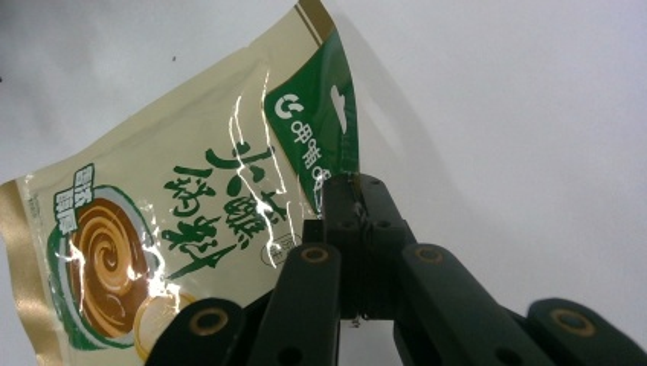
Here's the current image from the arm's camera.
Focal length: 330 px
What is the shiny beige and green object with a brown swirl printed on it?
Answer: A food packet
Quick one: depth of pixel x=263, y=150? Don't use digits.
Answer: Fourteen centimetres
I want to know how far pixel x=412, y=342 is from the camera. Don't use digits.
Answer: Seven centimetres
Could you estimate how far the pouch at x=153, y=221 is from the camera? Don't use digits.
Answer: Fourteen centimetres
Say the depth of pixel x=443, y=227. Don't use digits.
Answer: Thirteen centimetres
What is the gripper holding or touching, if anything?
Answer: The gripper appears to be touching or gripping the edge of the packet.
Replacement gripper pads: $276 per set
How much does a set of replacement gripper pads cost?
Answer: A set of replacement gripper pads costs $276.
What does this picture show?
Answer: A black robotic gripper is at a shiny beige and green food packet with Chinese writing, lying on a plain white surface.
